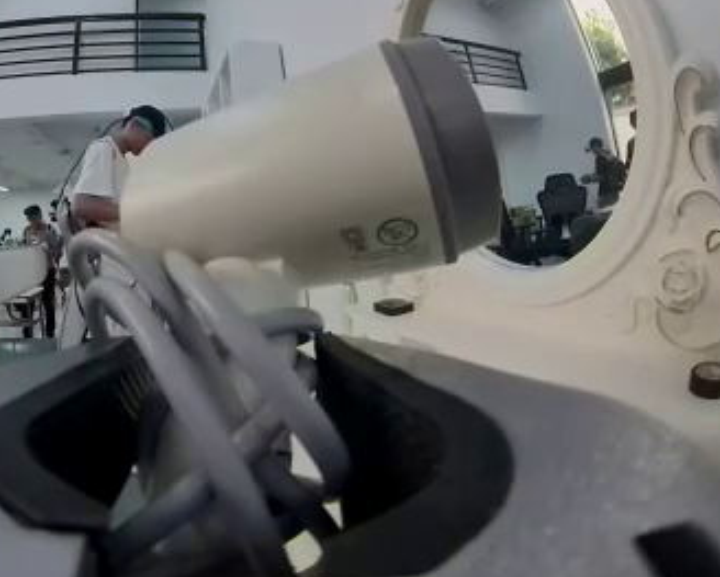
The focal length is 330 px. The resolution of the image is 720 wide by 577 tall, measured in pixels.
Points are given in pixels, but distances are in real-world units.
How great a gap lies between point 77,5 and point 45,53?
80.4 centimetres

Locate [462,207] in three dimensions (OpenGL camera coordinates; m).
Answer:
(0.033, 0.024, -0.109)

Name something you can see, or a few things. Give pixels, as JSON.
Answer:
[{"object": "coiled cord", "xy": [205, 437]}]

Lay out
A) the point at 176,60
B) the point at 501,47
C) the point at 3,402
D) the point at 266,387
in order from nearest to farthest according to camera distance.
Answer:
the point at 3,402, the point at 266,387, the point at 501,47, the point at 176,60

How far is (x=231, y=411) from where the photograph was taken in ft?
0.30

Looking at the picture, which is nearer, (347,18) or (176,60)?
(347,18)

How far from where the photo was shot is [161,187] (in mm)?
92

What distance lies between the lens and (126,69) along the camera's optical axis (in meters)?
2.48

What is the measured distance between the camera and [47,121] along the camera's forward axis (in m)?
2.18

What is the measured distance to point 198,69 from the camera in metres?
2.89

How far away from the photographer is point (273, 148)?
0.304 ft

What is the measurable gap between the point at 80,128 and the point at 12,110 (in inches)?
33.60

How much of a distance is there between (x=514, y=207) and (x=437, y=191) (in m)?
0.55

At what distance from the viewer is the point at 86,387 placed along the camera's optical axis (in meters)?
0.06

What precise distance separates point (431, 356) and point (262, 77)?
58.75 inches

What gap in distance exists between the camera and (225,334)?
3.32 inches

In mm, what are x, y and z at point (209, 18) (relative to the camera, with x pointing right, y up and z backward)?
(-1419, 2833, -2459)

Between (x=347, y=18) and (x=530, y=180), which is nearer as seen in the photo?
(x=530, y=180)
